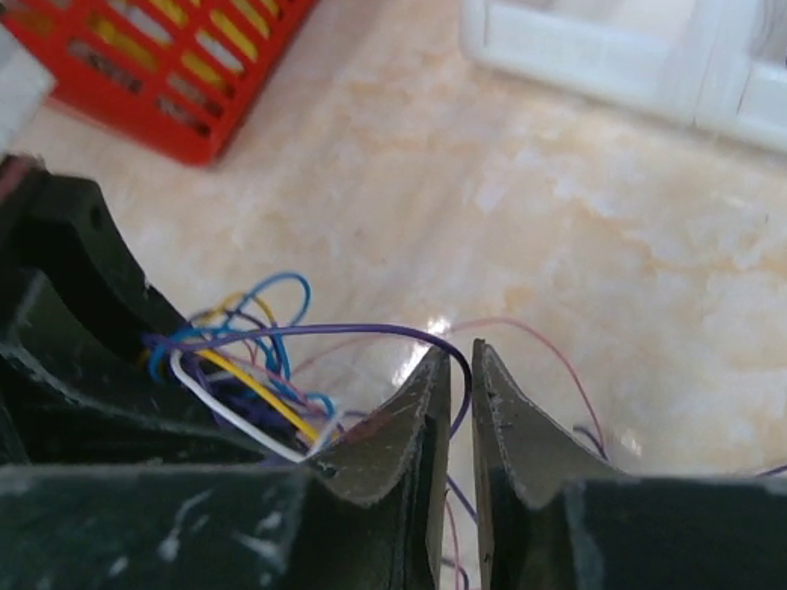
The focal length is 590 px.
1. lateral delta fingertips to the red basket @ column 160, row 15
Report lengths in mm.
left: 154 mm
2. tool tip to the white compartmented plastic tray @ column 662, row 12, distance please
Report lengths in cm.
about 22.7 cm
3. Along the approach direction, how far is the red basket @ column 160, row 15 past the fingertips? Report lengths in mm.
about 210 mm
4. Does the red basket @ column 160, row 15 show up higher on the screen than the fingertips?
yes
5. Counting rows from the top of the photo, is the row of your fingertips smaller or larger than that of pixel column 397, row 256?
larger
